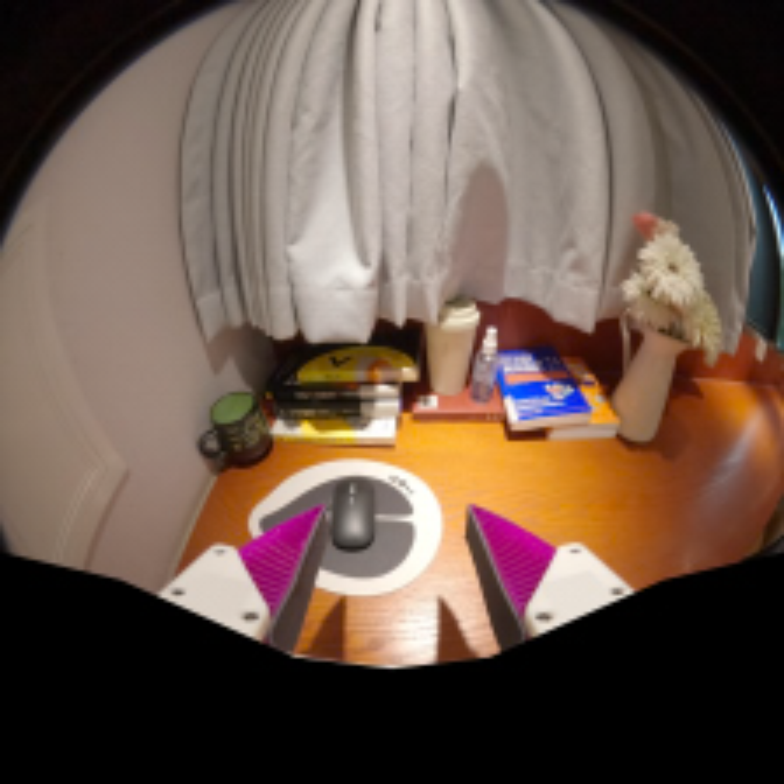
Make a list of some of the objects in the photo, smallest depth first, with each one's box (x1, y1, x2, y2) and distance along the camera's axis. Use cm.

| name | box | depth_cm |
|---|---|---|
| gray white mouse pad | [248, 458, 441, 595] | 36.0 |
| black computer mouse | [332, 476, 374, 550] | 38.2 |
| white flower vase | [612, 329, 690, 444] | 39.8 |
| green mug | [200, 392, 273, 469] | 41.7 |
| orange book | [546, 357, 620, 441] | 43.5 |
| beige tumbler | [427, 298, 480, 396] | 46.6 |
| clear spray bottle | [472, 326, 497, 402] | 47.6 |
| blue book | [497, 346, 592, 430] | 49.1 |
| black book | [266, 382, 402, 406] | 49.7 |
| black book | [273, 399, 402, 420] | 50.3 |
| red book | [413, 385, 504, 424] | 52.8 |

